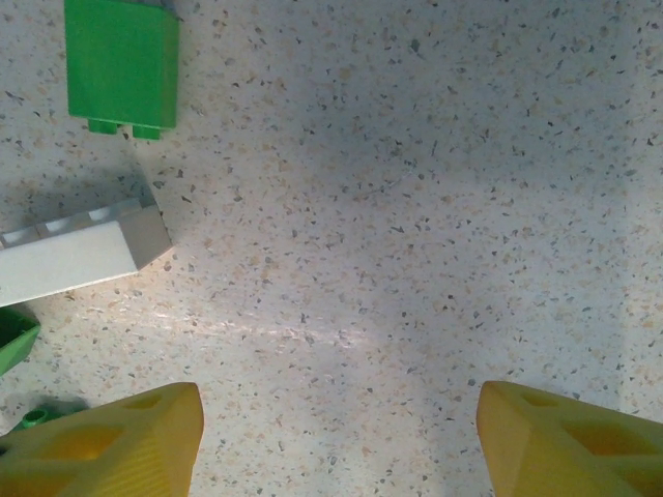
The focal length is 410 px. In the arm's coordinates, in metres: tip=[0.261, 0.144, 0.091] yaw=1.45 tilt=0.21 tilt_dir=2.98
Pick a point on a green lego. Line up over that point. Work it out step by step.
Green lego: pixel (122, 64)
Going straight down, the gripper lands at: (335, 288)
Error right in the image ≈ -0.070 m
Error up in the image ≈ 0.085 m
Image right, in the arm's axes = (cos(yaw), sin(yaw)) = (cos(1.45), sin(1.45)) = (0.121, 0.993)
Image up, in the arm's axes = (-sin(yaw), cos(yaw)) = (-0.993, 0.121)
Move = error right × image right + error up × image up = -0.070 × (0.121, 0.993) + 0.085 × (-0.993, 0.121) = (-0.093, -0.059) m
Goal = tip + move = (0.261, 0.144) + (-0.093, -0.059) = (0.168, 0.085) m
Distance to move = √((-0.093)² + (-0.059)²) = 0.110 m
Lined up before moving (within 0.02 m)? 0.110 ≥ 0.02, so no
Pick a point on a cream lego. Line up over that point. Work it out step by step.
Cream lego: pixel (74, 253)
Going straight down, the gripper lands at: (335, 288)
Error right in the image ≈ -0.088 m
Error up in the image ≈ 0.025 m
Image right, in the arm's axes = (cos(yaw), sin(yaw)) = (cos(1.45), sin(1.45)) = (0.121, 0.993)
Image up, in the arm's axes = (-sin(yaw), cos(yaw)) = (-0.993, 0.121)
Move = error right × image right + error up × image up = -0.088 × (0.121, 0.993) + 0.025 × (-0.993, 0.121) = (-0.035, -0.084) m
Goal = tip + move = (0.261, 0.144) + (-0.035, -0.084) = (0.226, 0.060) m
Distance to move = √((-0.035)² + (-0.084)²) = 0.091 m
Lined up before moving (within 0.02 m)? 0.091 ≥ 0.02, so no
